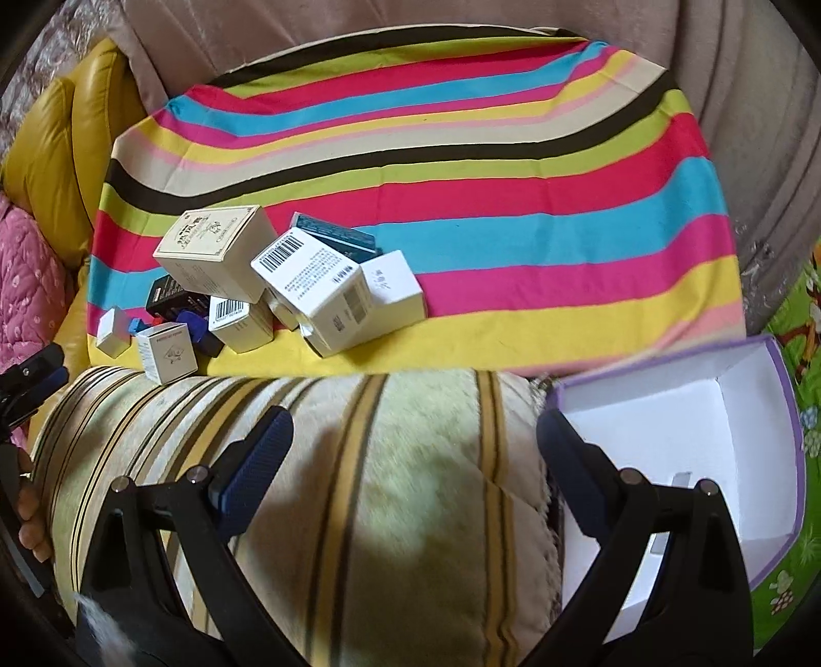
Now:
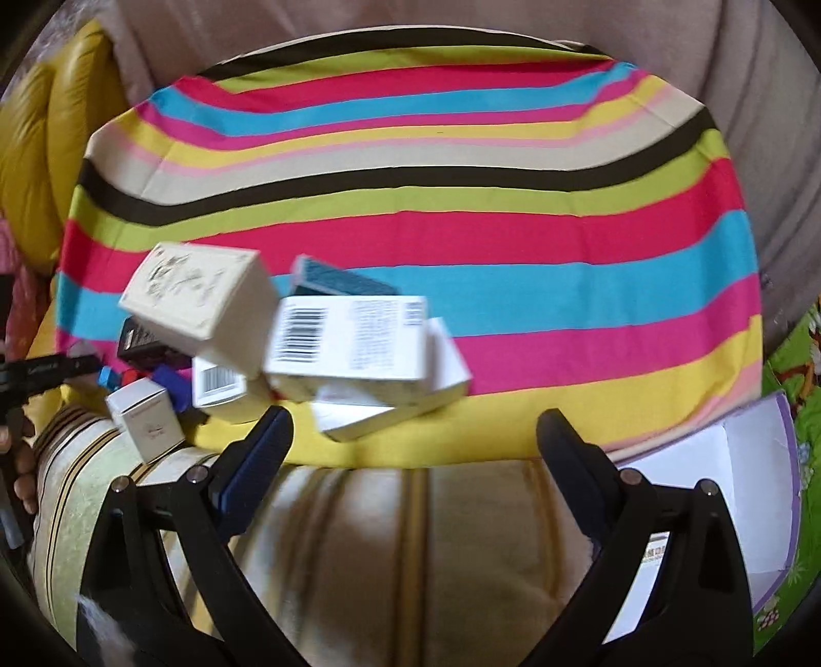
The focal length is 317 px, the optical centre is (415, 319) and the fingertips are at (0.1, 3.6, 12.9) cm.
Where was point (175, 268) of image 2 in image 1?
[199, 224]
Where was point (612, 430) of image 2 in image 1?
[569, 351]
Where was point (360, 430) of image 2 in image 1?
[338, 348]
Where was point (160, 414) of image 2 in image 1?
[179, 342]
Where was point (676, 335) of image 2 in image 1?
[636, 271]
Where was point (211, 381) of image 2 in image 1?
[223, 310]
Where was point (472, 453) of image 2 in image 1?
[428, 364]
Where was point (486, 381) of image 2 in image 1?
[444, 306]
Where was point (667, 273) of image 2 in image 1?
[628, 218]
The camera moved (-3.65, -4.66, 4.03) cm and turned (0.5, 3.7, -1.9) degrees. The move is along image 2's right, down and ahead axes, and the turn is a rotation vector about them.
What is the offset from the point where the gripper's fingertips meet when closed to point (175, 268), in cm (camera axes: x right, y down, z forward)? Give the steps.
Same point in image 1: (199, 224)
Lens distortion: too large to triangulate
Estimated depth ≈ 13.7 cm
Right of the camera ≈ -13.4 cm
Down from the camera ≈ -2.9 cm
Offset = (right, down, depth) - fingertips = (-13.4, -2.9, 13.7) - (0.1, 3.6, 12.9) = (-13.5, -6.5, 0.8) cm
Between the fingers? no
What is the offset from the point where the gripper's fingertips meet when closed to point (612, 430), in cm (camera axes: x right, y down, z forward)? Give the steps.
Same point in image 1: (569, 351)
Lens distortion: too large to triangulate
Estimated depth ≈ 17.1 cm
Right of the camera ≈ 13.1 cm
Down from the camera ≈ 7.3 cm
Offset = (right, down, depth) - fingertips = (13.1, 7.3, 17.1) - (0.1, 3.6, 12.9) = (13.0, 3.7, 4.2) cm
Between the fingers? no
